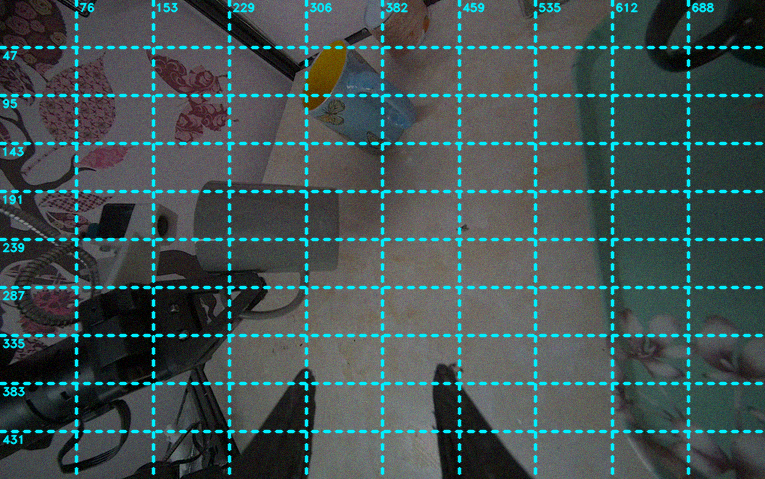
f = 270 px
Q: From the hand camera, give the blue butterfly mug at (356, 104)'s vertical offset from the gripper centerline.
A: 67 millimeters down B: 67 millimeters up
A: B
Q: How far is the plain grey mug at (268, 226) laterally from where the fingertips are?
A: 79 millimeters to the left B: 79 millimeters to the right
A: A
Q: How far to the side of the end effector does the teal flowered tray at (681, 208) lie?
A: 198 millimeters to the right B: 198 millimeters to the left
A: A
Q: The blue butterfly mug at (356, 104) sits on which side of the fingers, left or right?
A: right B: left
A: B
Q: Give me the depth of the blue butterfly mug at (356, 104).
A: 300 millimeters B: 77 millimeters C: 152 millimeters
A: A
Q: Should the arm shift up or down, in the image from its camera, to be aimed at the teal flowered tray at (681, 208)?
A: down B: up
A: B
